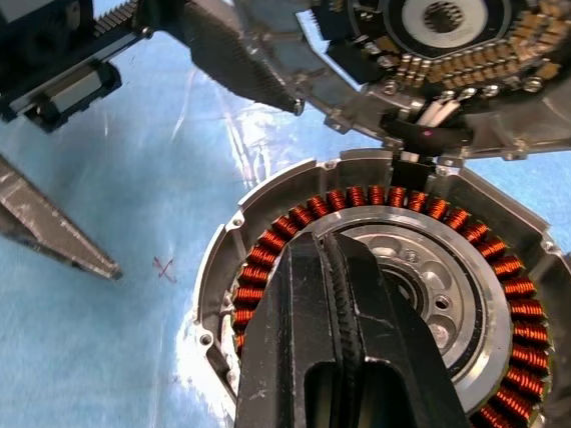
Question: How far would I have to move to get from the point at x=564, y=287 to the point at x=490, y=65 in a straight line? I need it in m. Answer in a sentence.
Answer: The Euclidean distance from the point at x=564, y=287 to the point at x=490, y=65 measures 0.057 m.

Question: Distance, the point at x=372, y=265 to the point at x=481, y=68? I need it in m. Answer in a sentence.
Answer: A string stretched from the point at x=372, y=265 to the point at x=481, y=68 would measure 0.050 m.

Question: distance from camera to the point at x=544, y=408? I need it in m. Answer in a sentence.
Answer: The camera sees the point at x=544, y=408 at a depth of 0.089 m.

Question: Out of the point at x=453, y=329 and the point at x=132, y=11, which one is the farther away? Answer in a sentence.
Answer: For the point at x=453, y=329 versus the point at x=132, y=11, the deeper object is the point at x=132, y=11.

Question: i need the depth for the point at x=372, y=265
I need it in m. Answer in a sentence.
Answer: Along the camera's viewing axis, the point at x=372, y=265 is 0.080 m out.

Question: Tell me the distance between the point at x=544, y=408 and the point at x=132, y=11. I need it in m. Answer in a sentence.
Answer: The distance of the point at x=544, y=408 from the point at x=132, y=11 is about 0.167 m.

